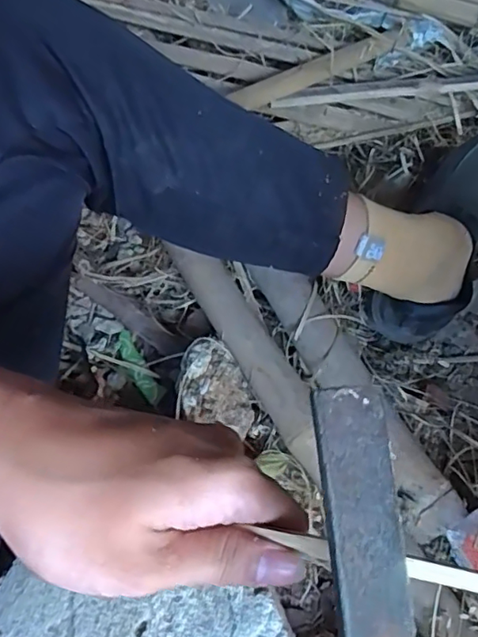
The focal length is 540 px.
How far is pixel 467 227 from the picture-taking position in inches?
21.23

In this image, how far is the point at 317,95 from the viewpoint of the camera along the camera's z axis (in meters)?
0.652

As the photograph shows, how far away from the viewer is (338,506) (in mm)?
181

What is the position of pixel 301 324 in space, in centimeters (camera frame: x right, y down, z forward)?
(6.7, 0.5, 54.9)

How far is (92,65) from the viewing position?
356 millimetres

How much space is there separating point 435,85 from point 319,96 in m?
0.155

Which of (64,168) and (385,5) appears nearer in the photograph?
(64,168)

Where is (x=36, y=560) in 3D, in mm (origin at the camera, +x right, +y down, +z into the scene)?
(-66, 80, 192)

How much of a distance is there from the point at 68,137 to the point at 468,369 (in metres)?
0.466

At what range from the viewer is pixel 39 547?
0.626ft

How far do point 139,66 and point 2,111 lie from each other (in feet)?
0.343

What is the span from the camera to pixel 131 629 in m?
0.409

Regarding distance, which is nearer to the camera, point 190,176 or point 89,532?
point 89,532

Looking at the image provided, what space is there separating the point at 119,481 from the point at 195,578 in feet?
0.150

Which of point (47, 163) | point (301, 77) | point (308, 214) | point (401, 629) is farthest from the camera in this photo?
point (301, 77)

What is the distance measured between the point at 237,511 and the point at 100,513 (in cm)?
4.9

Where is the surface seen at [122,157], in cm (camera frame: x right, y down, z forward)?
(-7.9, -11.3, 38.7)

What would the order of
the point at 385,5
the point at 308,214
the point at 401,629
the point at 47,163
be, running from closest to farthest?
the point at 401,629
the point at 47,163
the point at 308,214
the point at 385,5

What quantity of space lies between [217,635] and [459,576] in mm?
268

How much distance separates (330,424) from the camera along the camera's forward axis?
188 mm

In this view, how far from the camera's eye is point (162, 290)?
0.631 meters

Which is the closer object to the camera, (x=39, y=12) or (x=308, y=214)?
(x=39, y=12)

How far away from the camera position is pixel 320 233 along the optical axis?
46.5 cm
